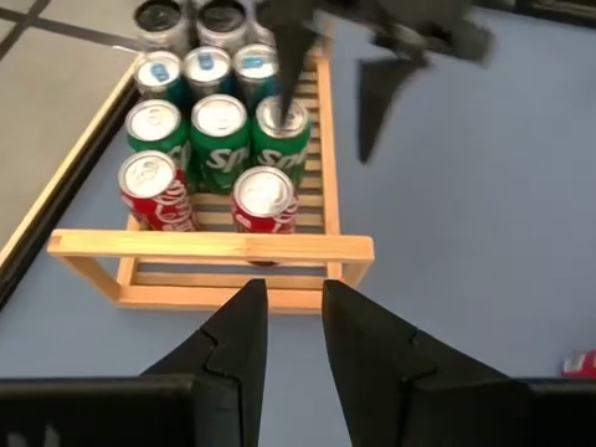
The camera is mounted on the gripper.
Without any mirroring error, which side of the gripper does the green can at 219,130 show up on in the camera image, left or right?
left
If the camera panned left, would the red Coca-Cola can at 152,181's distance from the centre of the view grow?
no
